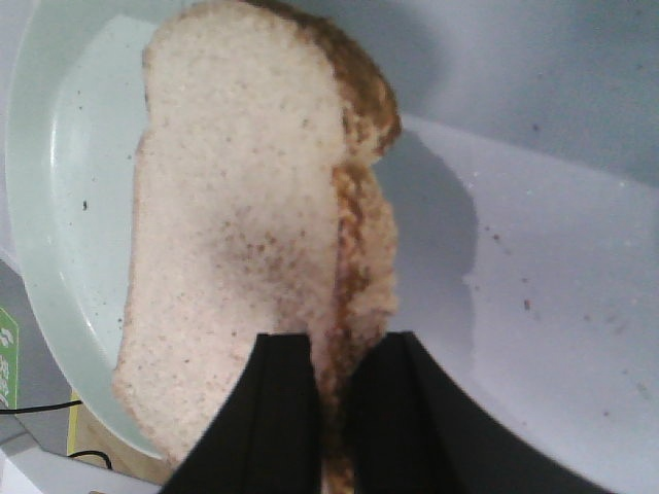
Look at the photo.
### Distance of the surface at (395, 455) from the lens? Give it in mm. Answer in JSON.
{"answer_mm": 76}

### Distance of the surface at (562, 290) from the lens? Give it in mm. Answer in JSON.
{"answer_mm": 103}

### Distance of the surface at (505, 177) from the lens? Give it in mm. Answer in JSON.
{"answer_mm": 106}

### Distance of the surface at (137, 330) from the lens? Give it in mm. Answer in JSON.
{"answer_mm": 157}

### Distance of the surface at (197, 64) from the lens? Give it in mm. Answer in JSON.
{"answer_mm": 125}

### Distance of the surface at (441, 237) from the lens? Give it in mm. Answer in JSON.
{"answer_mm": 116}

